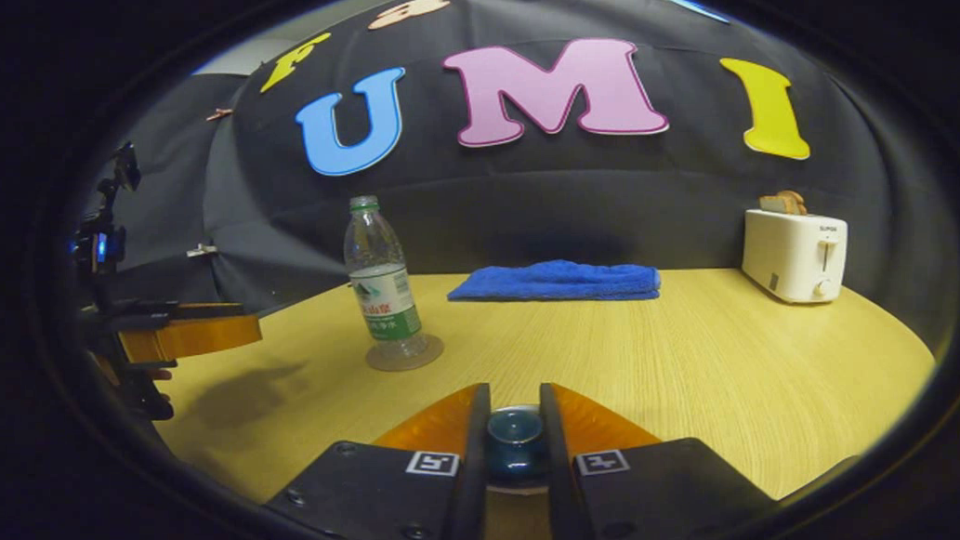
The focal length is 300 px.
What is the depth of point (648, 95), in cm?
38.3
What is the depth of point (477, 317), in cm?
42.9
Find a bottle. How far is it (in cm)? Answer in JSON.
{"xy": [376, 270], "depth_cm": 28.0}
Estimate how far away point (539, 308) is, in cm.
44.3
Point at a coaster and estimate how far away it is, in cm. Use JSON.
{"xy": [381, 362], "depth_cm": 31.6}
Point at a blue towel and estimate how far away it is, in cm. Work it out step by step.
Location: (558, 279)
Edges: (465, 280), (659, 279)
Apparent size = sqrt((659 - 465)**2 + (280 - 279)**2) = 194 px
True size ~ 34.1 cm
Distance = focal length * true size / apparent size = 300 * 34.1 / 194 = 52.7 cm
